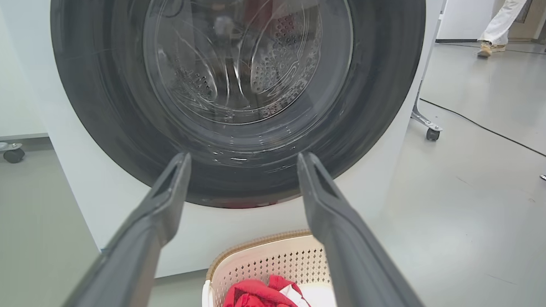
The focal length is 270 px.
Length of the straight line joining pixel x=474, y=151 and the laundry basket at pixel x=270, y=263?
103.3cm.
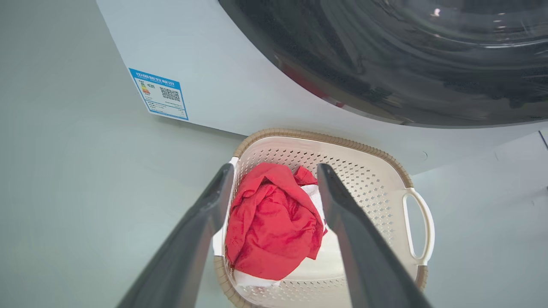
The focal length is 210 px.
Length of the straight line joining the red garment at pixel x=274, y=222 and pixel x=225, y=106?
19.6cm.
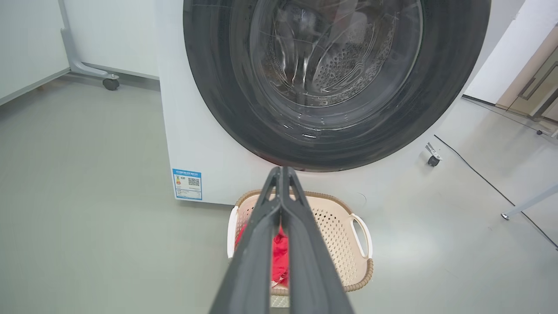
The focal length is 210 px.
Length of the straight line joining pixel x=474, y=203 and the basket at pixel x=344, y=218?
86.7cm.
